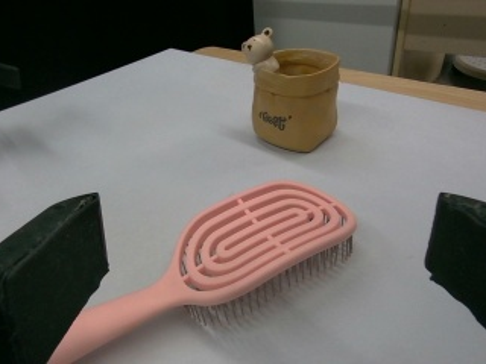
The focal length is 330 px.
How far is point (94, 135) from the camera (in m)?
0.409
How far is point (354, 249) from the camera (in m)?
0.218
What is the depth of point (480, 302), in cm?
7.5
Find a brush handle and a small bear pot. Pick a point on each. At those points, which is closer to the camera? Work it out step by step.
Brush handle: at (108, 320), depth ≈ 17.1 cm
Small bear pot: at (295, 112), depth ≈ 29.1 cm
Comparison: 17.1 < 29.1
Closer: brush handle
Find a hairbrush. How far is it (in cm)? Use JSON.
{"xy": [278, 229], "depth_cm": 19.4}
